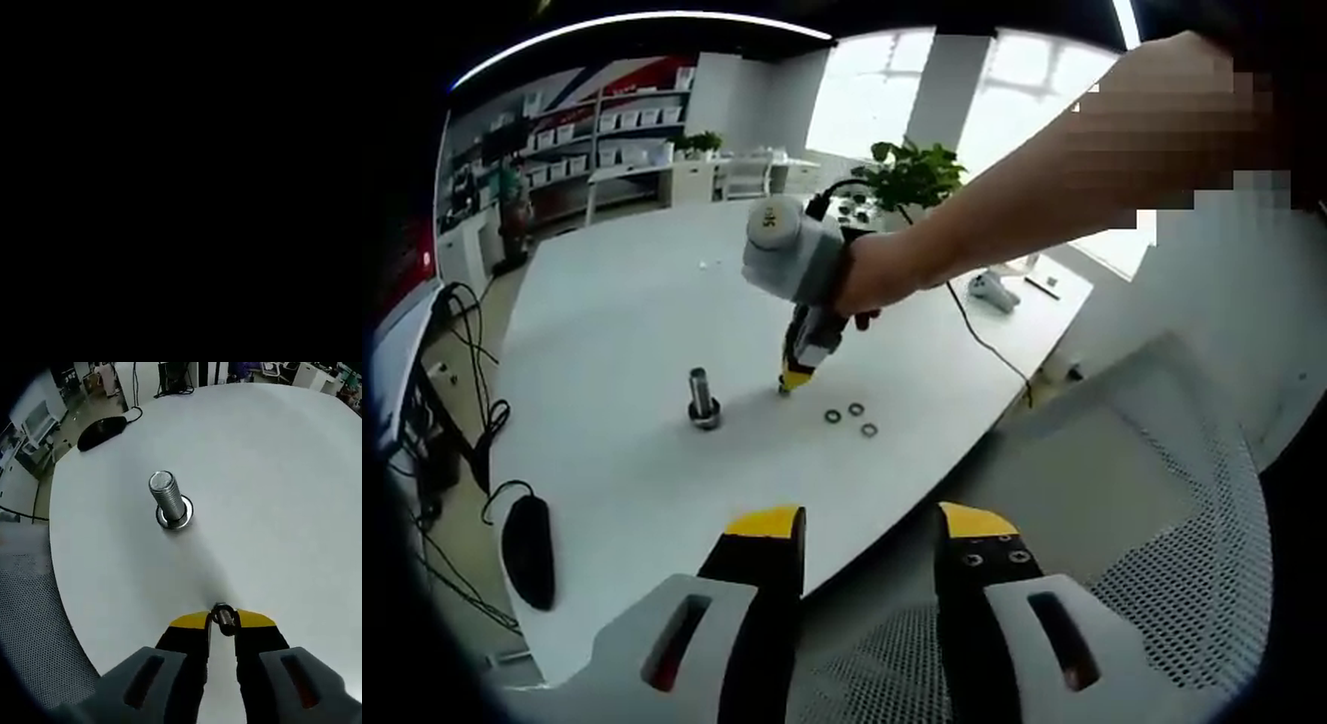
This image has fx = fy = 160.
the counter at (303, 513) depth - 14.2cm
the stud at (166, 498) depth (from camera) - 10.4cm
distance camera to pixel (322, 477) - 14.6cm
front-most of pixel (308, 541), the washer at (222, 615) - the washer at (222, 615)
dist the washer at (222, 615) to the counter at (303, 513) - 14.8cm
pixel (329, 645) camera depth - 9.7cm
